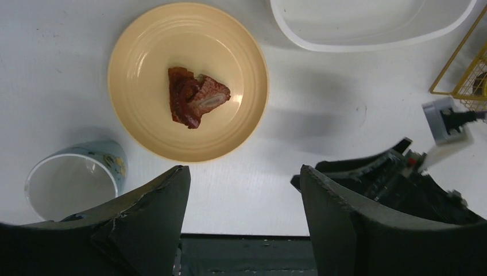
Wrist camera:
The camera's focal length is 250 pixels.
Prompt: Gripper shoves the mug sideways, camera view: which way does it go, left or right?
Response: left

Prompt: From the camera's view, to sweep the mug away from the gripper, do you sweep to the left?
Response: yes

